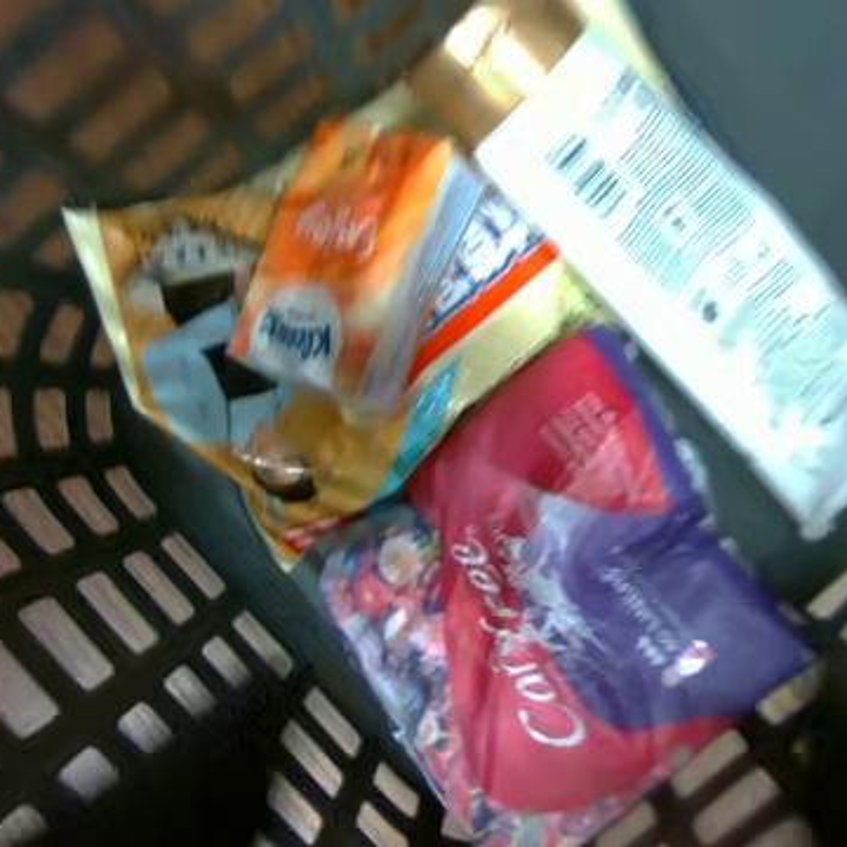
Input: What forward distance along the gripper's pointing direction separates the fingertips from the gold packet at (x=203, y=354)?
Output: 14.4 cm along the approach axis.
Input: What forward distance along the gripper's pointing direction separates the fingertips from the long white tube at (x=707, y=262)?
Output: 16.2 cm along the approach axis.
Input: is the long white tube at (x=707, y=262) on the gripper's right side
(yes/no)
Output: yes
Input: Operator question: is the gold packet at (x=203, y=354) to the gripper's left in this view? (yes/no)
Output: yes
